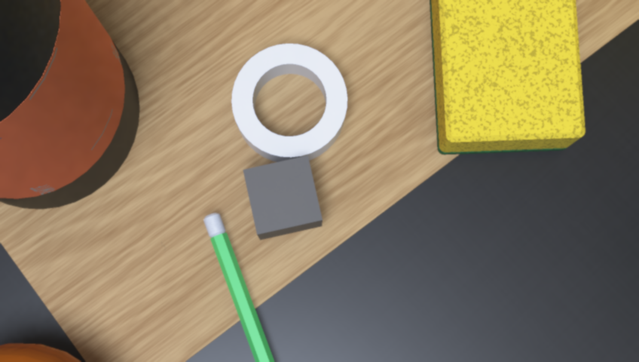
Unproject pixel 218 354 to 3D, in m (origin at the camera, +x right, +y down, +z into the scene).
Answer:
(-0.044, 0.075, 0.479)

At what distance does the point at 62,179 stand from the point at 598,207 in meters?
0.232

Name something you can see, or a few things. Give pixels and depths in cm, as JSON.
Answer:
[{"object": "cube", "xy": [282, 197], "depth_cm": 45.8}]

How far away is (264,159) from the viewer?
0.488 meters

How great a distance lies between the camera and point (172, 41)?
19.51 inches

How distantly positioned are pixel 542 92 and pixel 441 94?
0.042 m

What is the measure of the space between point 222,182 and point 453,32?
0.394ft

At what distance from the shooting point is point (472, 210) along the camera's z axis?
489 mm

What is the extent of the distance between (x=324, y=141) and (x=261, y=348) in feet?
0.304

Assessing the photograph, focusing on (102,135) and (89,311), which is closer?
(102,135)

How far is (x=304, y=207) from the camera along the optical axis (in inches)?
18.01

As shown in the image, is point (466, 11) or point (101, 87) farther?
point (466, 11)

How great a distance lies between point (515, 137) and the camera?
455 millimetres

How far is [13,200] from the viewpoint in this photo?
0.453 m

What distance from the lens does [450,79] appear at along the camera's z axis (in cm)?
45.7

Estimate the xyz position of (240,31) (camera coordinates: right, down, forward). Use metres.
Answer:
(-0.036, -0.068, 0.496)

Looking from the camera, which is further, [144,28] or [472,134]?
[144,28]

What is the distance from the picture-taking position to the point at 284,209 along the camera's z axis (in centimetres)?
45.7
